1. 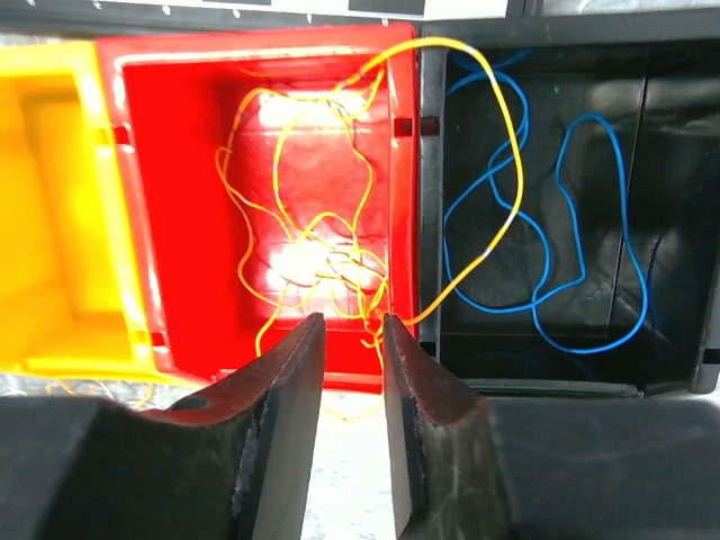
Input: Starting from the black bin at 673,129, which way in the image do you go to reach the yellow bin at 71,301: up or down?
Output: down
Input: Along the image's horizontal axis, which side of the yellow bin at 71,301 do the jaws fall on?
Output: right
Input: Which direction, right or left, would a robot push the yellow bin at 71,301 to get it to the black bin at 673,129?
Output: right
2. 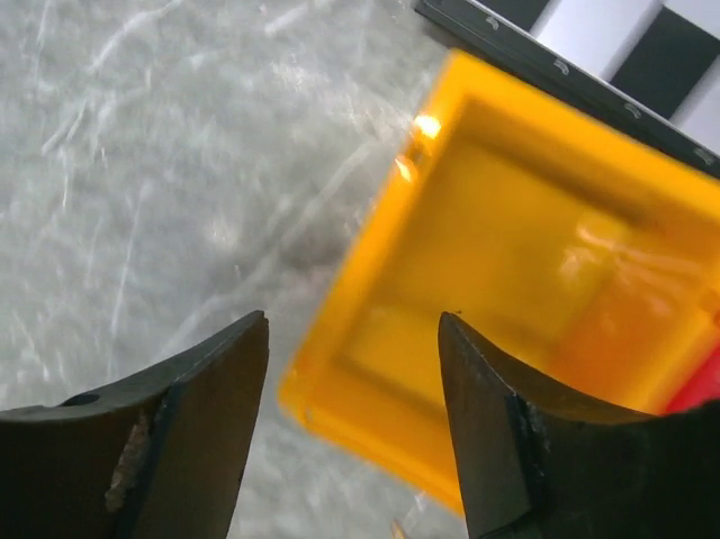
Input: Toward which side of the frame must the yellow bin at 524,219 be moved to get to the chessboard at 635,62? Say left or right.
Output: right
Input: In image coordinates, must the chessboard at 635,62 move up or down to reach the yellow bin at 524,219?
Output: down
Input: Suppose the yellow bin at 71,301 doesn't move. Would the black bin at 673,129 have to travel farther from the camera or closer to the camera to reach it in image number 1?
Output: farther
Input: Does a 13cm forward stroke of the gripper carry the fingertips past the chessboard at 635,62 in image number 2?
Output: yes
